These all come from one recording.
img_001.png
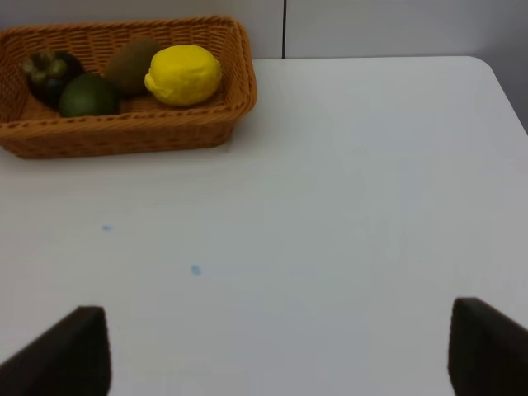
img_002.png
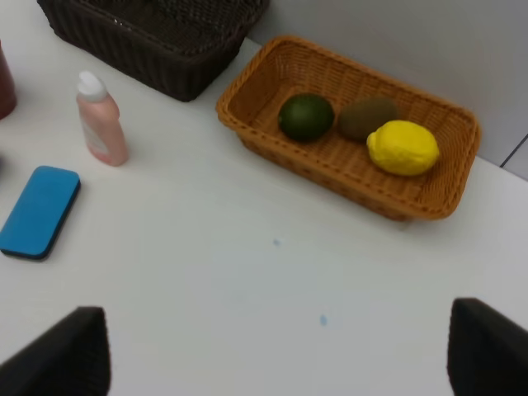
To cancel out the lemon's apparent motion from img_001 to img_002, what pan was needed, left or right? right
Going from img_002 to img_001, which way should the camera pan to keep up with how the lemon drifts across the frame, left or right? left
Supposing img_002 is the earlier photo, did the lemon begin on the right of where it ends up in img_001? yes
